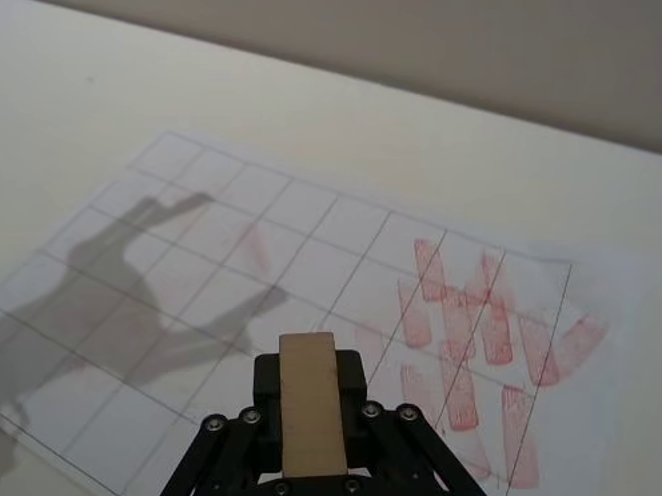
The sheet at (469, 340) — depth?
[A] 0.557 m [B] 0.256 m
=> [B] 0.256 m
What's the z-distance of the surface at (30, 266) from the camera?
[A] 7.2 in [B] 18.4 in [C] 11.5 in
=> [C] 11.5 in
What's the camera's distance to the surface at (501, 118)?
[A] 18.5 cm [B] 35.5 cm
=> [B] 35.5 cm
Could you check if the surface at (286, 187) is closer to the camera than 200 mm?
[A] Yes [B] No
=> [B] No
